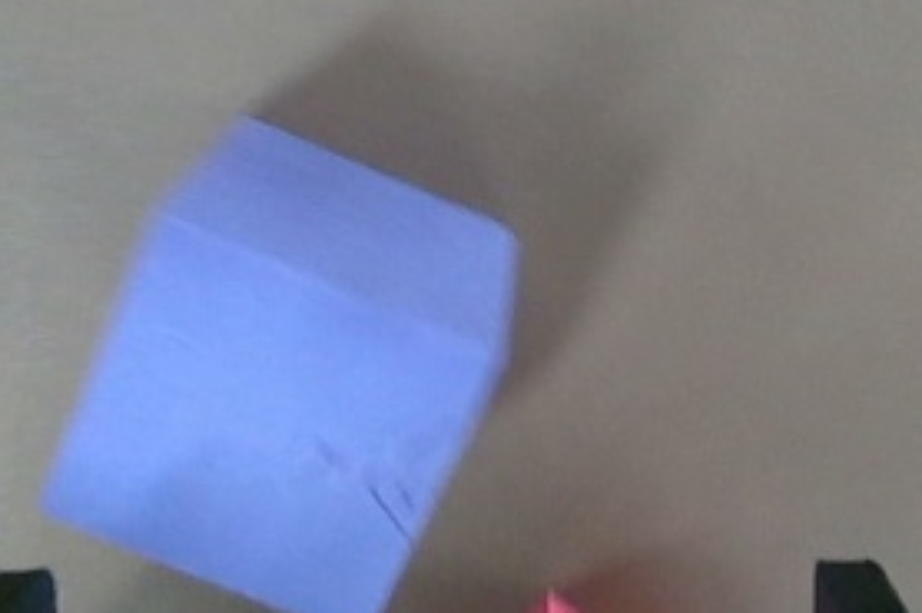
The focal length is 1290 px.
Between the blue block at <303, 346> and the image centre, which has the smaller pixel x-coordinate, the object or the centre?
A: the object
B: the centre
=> A
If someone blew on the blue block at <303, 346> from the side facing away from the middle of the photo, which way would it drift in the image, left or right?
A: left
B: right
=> B
